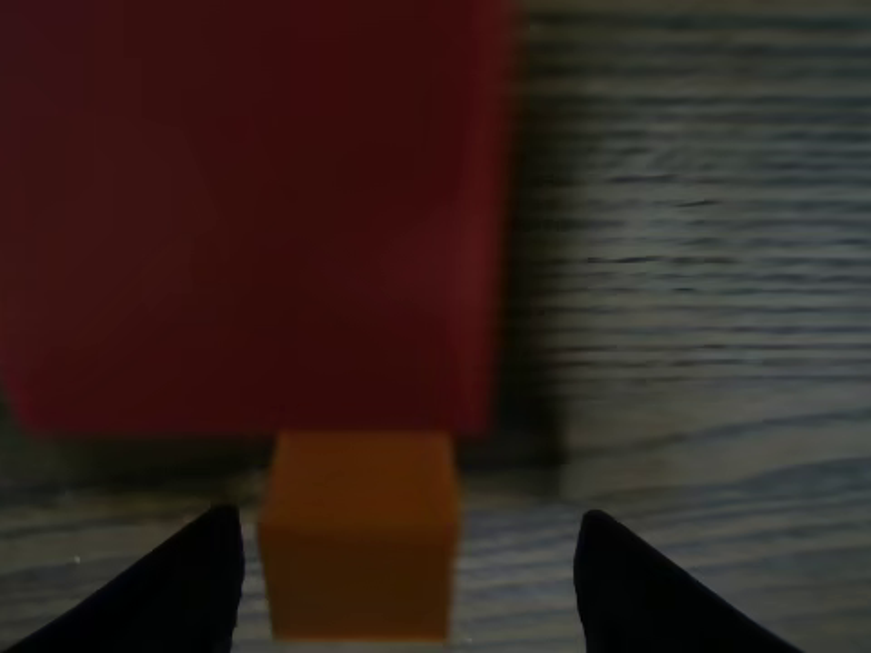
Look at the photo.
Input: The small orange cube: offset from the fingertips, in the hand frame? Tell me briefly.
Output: 0.4 cm to the left, 1.8 cm up and 1.5 cm back, gripper frame.
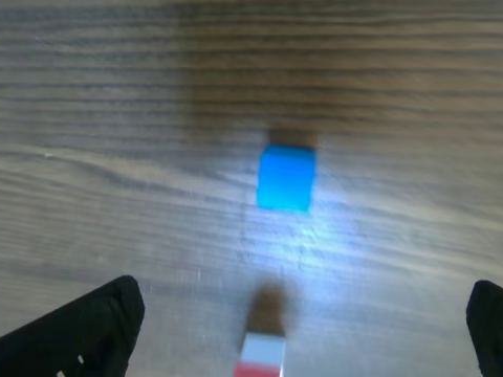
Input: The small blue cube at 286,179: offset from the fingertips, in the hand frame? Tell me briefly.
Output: 0.9 cm to the left, 0.4 cm up and 6.9 cm forward, gripper frame.
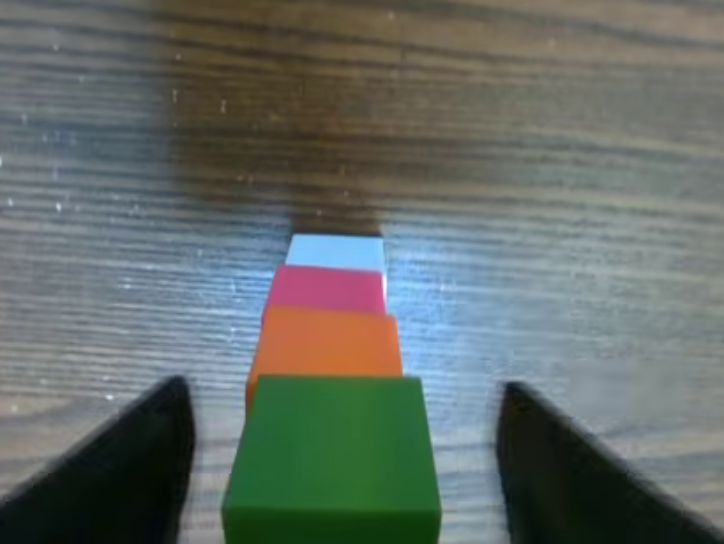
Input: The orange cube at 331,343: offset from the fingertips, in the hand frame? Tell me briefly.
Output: 0.2 cm to the left, 0.7 cm up and 0.9 cm forward, gripper frame.
